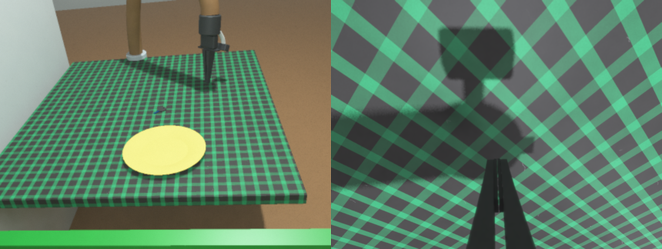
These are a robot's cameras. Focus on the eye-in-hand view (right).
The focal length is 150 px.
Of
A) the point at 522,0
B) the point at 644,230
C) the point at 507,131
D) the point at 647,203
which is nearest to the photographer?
the point at 522,0

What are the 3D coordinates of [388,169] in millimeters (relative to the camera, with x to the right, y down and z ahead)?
(-103, 43, 139)

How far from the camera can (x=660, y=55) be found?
4.17 inches

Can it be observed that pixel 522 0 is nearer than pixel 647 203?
Yes

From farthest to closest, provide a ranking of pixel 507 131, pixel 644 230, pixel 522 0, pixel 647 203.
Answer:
pixel 644 230, pixel 647 203, pixel 507 131, pixel 522 0

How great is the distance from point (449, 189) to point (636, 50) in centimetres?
20.1

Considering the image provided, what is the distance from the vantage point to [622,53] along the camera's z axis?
0.341 ft

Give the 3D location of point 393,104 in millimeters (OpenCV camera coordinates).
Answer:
(-79, -16, 111)

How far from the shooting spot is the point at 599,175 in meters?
0.160

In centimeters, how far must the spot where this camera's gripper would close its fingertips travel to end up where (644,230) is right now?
27.6

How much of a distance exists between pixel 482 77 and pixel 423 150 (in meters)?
0.085

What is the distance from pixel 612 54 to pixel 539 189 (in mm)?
141

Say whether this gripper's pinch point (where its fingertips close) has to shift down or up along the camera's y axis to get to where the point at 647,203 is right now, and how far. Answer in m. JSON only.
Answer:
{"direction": "down", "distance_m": 0.071}

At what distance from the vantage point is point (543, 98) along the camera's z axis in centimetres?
11.6

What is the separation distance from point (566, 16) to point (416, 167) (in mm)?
171

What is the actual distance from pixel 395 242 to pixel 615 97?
30.6 centimetres

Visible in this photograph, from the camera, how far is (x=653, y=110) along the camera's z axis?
0.416 ft

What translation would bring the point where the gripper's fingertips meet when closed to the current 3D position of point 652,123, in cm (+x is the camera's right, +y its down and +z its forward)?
(14.3, -3.2, 1.7)

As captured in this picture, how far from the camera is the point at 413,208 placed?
167 millimetres

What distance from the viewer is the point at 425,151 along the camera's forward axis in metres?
0.132

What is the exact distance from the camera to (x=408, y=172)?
14.3 cm

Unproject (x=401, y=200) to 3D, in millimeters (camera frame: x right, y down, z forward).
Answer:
(-104, 83, 160)

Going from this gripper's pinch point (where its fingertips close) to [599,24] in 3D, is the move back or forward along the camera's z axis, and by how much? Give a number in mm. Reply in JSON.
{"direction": "back", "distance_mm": 20}

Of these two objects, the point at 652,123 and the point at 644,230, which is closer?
the point at 652,123

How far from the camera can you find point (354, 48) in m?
0.093

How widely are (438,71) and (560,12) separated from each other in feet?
0.290
